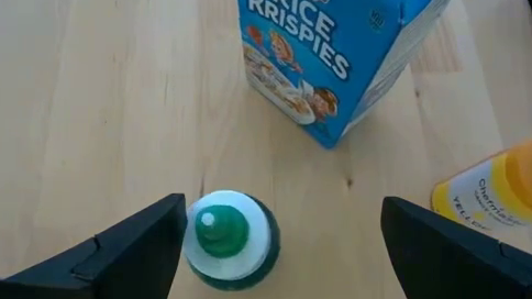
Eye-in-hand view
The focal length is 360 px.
In the picture from the camera on the wrist, what's the up/down difference between the small green-capped bottle at <228, 239> and the gripper's direction line? Measure in inches.
It's 0.1 in down.
how far the yellow-orange bottle at <521, 185> from gripper fingers
Measure in inches.
I'd put it at 3.9 in.
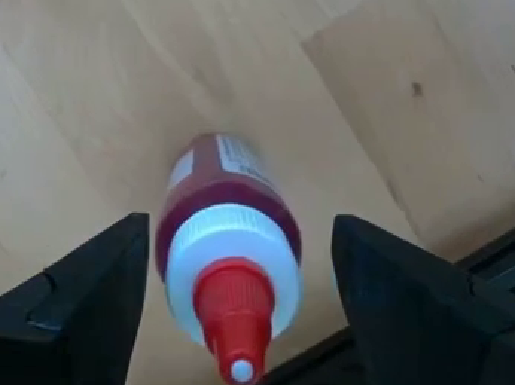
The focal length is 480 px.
In the picture from the camera on the wrist, what's the up/down difference between the small bottle at <226, 213> and the gripper's direction line? Measure in inches.
It's 0.4 in up.
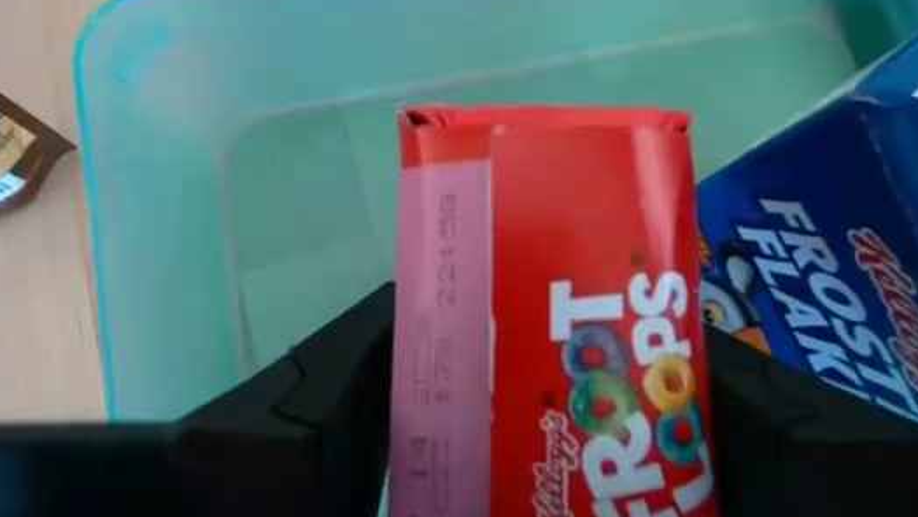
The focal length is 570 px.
In the picture from the camera on the wrist, what's the up/down difference between the green tray at <165, 163> and the gripper's direction line? Measure in inches.
It's 0.4 in up.
